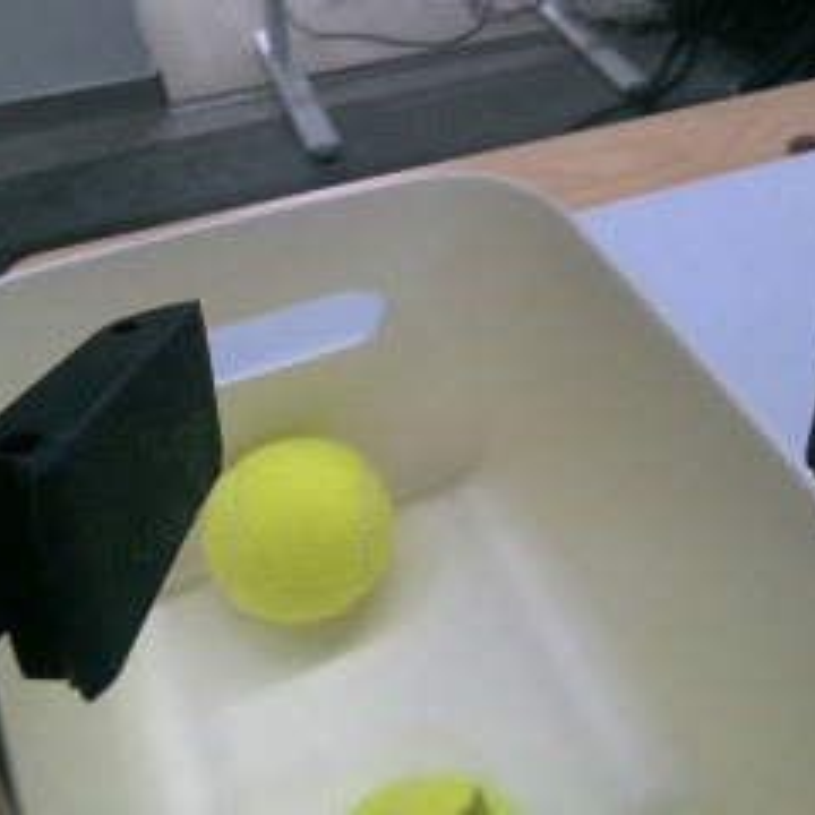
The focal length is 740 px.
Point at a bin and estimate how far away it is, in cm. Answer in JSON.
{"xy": [514, 212], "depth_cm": 22.5}
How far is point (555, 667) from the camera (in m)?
0.274
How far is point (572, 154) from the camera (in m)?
0.516
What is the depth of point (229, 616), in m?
0.281
